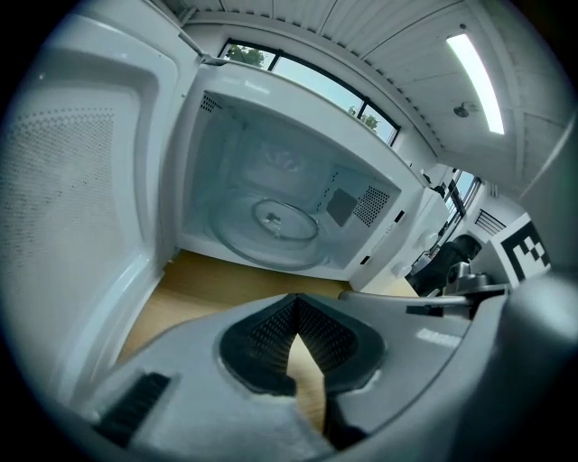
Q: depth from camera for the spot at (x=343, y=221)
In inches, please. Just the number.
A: 10.8
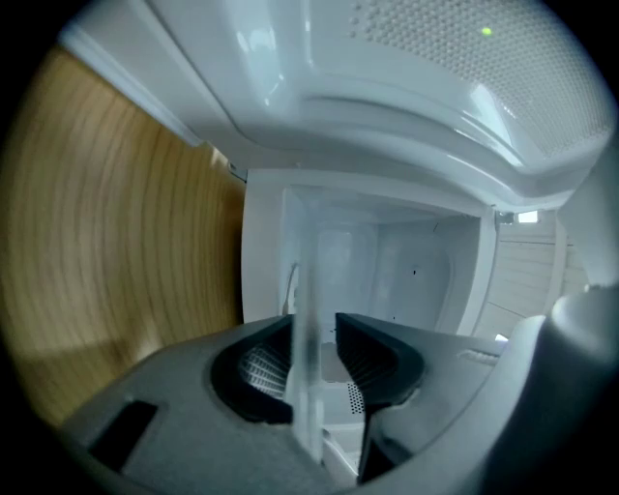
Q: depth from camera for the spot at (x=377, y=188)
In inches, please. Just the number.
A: 3.5
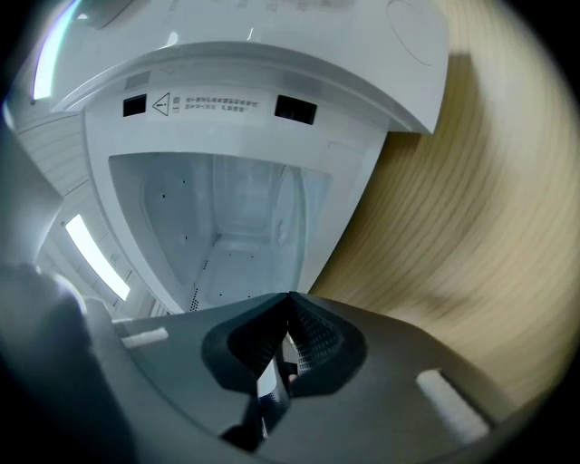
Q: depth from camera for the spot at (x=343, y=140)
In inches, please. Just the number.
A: 2.6
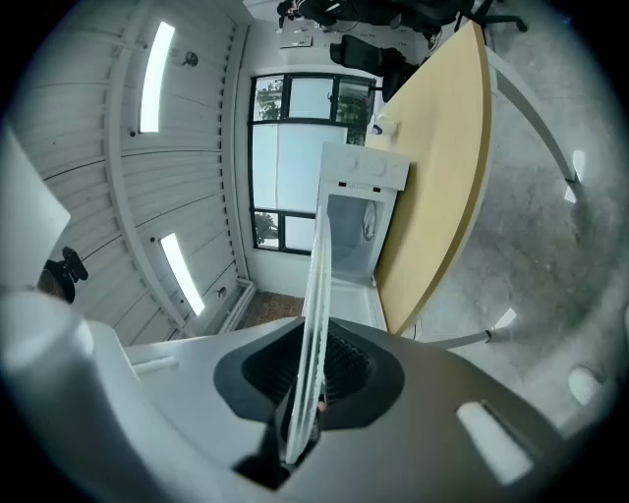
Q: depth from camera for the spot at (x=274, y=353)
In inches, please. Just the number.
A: 2.8
